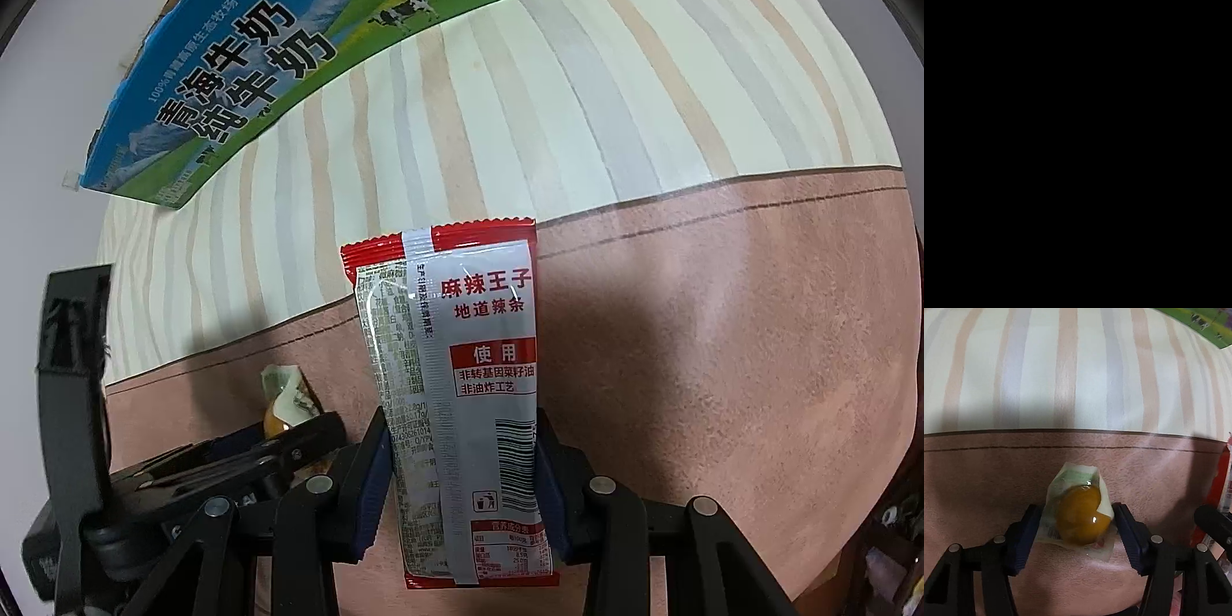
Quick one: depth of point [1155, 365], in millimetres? Maybe 102 millimetres.
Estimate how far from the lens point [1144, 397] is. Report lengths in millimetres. 109 millimetres from the camera.
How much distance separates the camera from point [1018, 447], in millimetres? Depth: 107 millimetres.
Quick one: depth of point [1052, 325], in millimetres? Maybe 85 millimetres.
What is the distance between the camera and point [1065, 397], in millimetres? Close to 103 millimetres.
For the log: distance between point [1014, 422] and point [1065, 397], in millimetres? Looks like 39 millimetres.
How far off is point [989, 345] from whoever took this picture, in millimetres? 84 millimetres, roughly.
